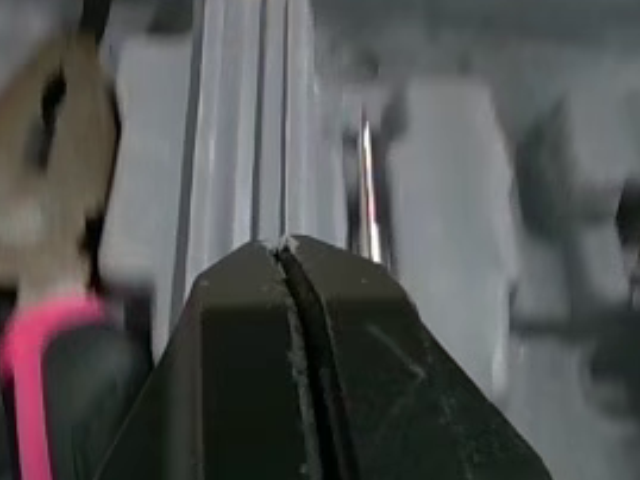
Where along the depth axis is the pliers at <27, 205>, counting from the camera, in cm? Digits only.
14.5

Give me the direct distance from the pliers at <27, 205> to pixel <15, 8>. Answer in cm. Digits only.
5.2

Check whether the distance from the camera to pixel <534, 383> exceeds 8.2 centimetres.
yes

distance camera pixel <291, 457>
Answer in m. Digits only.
0.063

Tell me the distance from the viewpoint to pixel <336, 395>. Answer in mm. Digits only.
69

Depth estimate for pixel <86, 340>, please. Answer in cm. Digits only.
13.2

